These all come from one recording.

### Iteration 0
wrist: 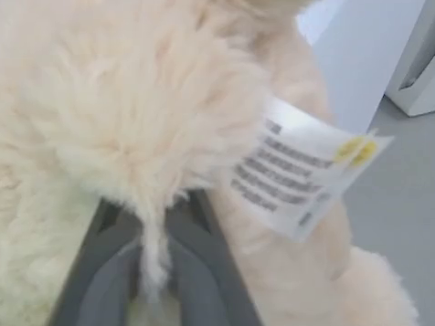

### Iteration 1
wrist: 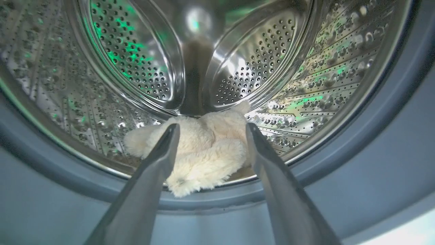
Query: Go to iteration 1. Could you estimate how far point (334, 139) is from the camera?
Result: It's 16.4 centimetres away.
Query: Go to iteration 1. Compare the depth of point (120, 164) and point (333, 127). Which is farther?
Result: It would be point (120, 164).
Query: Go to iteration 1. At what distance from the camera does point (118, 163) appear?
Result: The depth is 19.0 centimetres.
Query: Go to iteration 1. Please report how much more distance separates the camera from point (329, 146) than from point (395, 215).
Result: Approximately 6.2 centimetres.
